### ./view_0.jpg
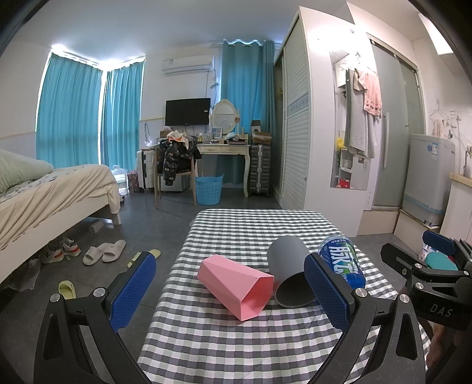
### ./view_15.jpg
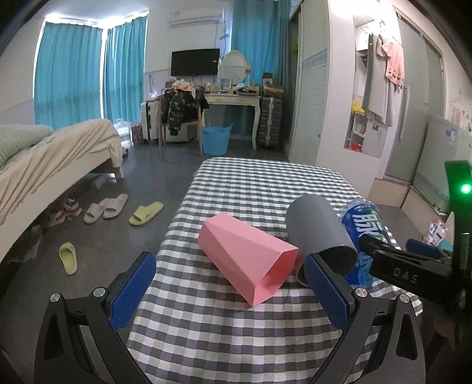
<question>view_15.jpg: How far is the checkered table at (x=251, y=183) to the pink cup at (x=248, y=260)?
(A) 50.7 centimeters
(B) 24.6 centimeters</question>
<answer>(B)</answer>
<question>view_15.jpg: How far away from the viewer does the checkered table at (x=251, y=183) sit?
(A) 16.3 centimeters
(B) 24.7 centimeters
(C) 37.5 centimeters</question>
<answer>(C)</answer>
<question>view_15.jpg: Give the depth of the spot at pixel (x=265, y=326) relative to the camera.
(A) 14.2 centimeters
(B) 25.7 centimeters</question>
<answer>(A)</answer>
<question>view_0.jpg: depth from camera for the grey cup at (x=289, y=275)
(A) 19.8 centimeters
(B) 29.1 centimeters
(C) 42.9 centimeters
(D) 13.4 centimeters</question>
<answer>(A)</answer>
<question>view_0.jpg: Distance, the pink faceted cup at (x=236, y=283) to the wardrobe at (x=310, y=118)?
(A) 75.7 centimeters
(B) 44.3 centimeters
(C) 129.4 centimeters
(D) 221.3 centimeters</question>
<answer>(C)</answer>
